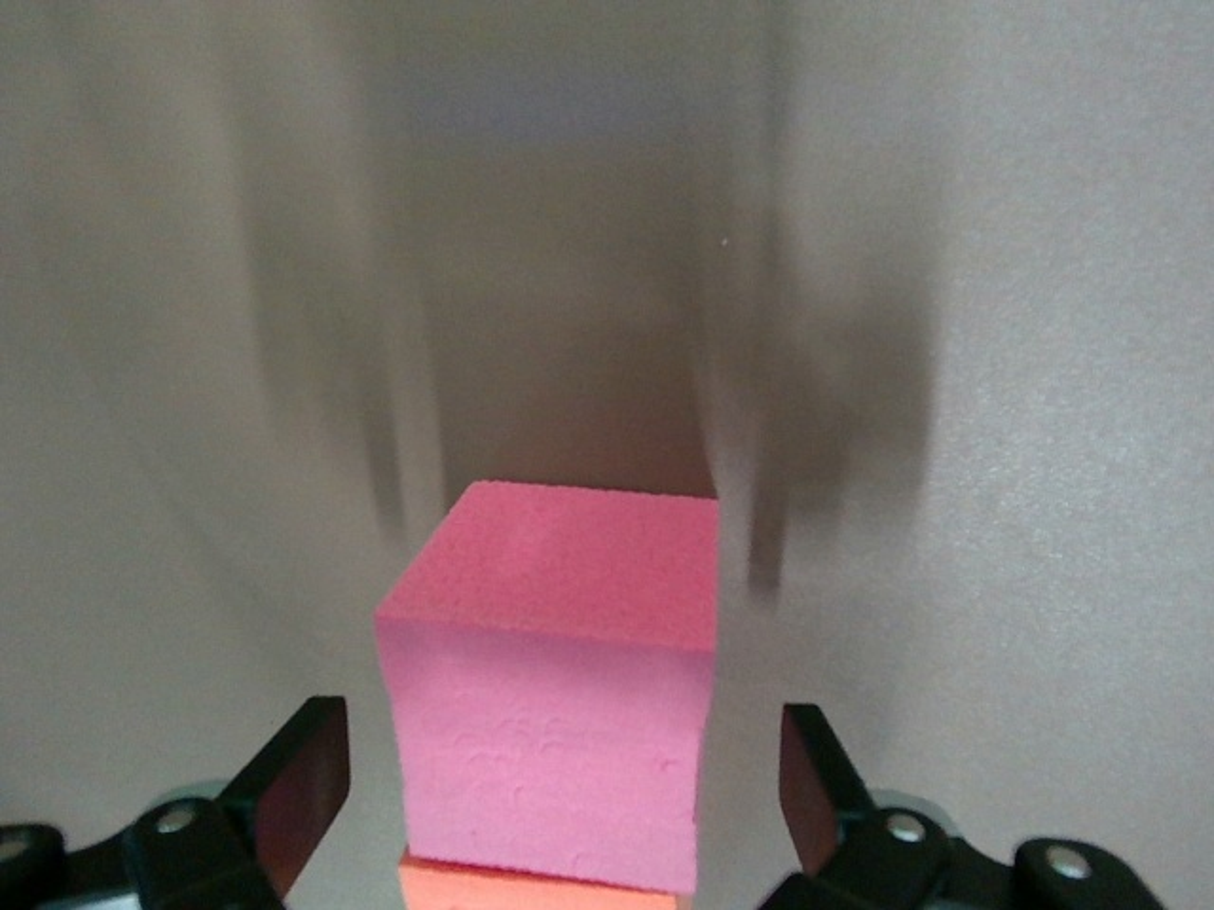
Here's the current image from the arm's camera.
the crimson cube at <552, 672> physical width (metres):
0.06
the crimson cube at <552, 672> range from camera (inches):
5
